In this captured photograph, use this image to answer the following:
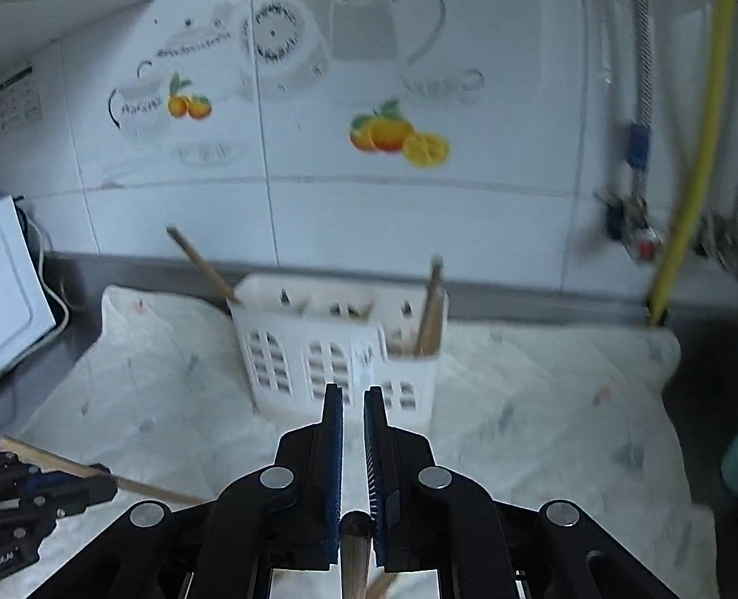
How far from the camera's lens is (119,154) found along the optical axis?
466 millimetres

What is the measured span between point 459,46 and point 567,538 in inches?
15.31

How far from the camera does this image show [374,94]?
0.37 meters

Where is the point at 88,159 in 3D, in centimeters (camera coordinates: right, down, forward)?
(-40.6, -20.5, 48.0)

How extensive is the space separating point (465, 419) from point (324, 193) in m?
0.28

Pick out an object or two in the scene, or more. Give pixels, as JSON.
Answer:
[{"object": "long wooden stick", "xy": [353, 577]}]

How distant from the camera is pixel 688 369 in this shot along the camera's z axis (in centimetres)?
39.9

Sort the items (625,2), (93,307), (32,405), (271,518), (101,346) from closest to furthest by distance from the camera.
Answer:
(271,518) → (625,2) → (32,405) → (101,346) → (93,307)

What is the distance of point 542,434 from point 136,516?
415mm

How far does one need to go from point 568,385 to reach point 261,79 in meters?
0.48

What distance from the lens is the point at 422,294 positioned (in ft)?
1.26

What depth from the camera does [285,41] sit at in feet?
1.17

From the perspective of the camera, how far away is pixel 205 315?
0.52 metres

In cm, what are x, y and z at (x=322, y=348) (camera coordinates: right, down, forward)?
(-4.0, 4.3, 35.6)

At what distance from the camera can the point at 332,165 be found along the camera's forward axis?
0.42 m

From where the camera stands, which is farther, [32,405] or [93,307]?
[93,307]

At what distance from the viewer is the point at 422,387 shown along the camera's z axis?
1.200 ft

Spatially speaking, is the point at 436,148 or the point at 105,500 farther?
the point at 436,148
